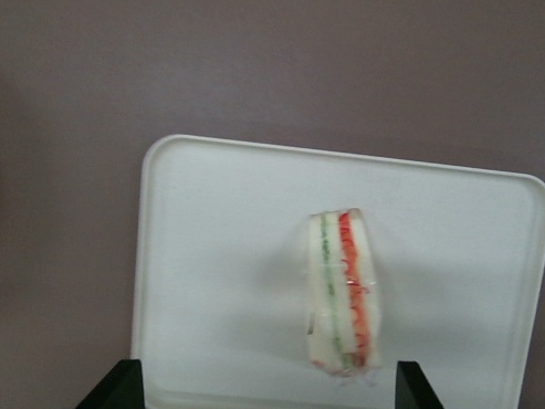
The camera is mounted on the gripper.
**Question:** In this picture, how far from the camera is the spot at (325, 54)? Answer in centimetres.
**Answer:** 38.5 cm

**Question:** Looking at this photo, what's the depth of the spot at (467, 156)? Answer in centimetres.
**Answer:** 38.4 cm

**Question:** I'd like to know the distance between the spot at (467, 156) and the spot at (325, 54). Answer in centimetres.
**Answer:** 15.8 cm

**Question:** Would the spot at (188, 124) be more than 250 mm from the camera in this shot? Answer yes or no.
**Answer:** yes

